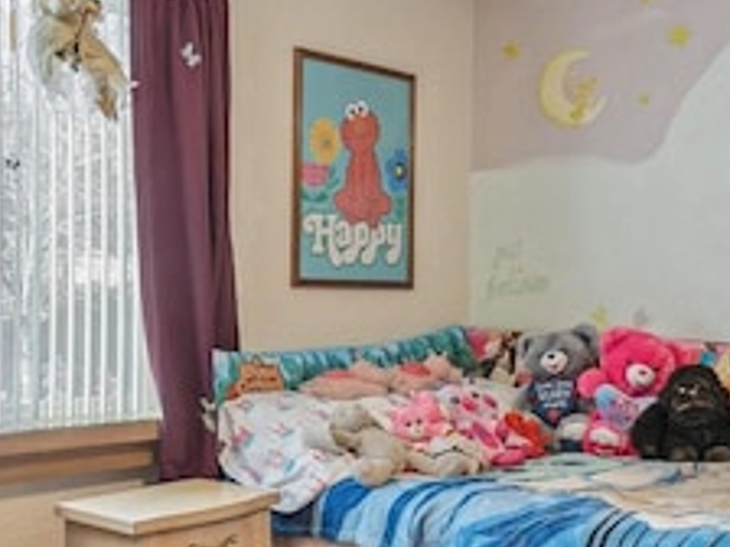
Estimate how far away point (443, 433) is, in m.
2.994
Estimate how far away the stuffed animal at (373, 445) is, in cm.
290.2
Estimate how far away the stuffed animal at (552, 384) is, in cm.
361.5
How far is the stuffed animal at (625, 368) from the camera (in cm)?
351.2
